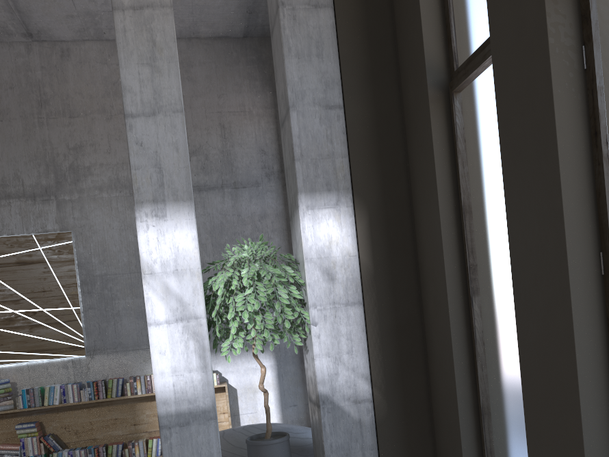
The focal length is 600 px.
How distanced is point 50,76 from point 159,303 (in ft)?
15.3

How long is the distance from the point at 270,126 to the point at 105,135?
2041mm

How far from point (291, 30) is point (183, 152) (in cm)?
119

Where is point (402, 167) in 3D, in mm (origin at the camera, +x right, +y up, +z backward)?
(733, 446, -4601)

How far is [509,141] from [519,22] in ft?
1.78

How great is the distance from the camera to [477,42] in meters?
3.89

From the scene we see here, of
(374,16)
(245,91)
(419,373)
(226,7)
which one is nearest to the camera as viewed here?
(419,373)

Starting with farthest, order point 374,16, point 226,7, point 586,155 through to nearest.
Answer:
point 226,7
point 374,16
point 586,155

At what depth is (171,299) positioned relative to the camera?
419 centimetres

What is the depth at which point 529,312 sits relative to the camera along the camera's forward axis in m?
2.97

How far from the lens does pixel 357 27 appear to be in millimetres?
4696

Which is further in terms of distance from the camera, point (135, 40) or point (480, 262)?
point (135, 40)

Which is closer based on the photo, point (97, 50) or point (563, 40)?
point (563, 40)

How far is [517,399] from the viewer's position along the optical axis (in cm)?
350

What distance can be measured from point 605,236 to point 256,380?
5550mm

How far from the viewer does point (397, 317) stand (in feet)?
14.5

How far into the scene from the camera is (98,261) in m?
7.42

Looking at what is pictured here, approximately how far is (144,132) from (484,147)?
2.28 metres

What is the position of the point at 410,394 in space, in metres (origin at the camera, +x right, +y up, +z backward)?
(0.80, -1.23, -4.35)

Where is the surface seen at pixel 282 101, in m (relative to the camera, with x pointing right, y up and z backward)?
(-0.17, 0.95, -4.79)

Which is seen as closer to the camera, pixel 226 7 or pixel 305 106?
pixel 305 106

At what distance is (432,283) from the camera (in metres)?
4.24

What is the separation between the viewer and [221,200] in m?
7.78
